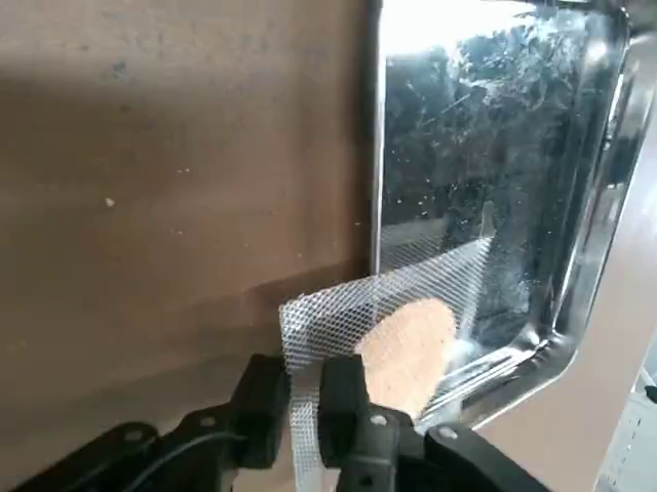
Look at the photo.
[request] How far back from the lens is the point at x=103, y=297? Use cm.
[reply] Estimated at 13.5 cm.
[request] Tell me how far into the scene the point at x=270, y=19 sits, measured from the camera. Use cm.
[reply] The point at x=270, y=19 sits about 13.1 cm away.
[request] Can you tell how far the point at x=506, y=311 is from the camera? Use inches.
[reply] Its depth is about 10.8 in.
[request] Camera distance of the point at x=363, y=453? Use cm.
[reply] It's roughly 8.7 cm from the lens.
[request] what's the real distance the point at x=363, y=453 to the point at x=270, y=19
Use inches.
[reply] Close to 5.2 in.
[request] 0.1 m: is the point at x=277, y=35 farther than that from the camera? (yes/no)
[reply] Yes
